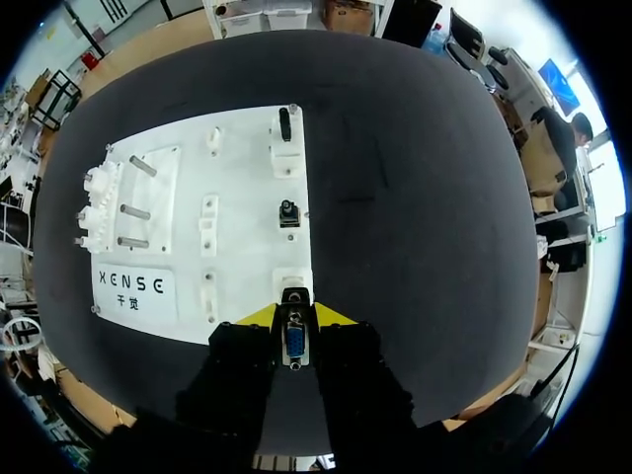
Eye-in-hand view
Q: Camera distance of the surface at (171, 247) (centimetres)? Digits only.
A: 17.9
Q: What's the as-the-crow-flies distance from the surface at (171, 247) to the surface at (376, 297) (centimetres)? Digits only.
A: 21.1
Q: At what distance from the camera does the surface at (422, 360) appear (centimetres)? Digits only.
A: 18.1
Q: Determine whether the surface at (187, 232) is positioned at a distance of less than 39 centimetres from the camera.
A: yes
Q: Of the two, the surface at (449, 127) and the surface at (376, 297), which is closest to the camera?
A: surface at (376, 297)
Q: The surface at (276, 116) is how far from the camera (centimetres)? Digits only.
A: 20.4
Q: 8 centimetres — is the surface at (435, 256) closer than that to the camera?
A: no
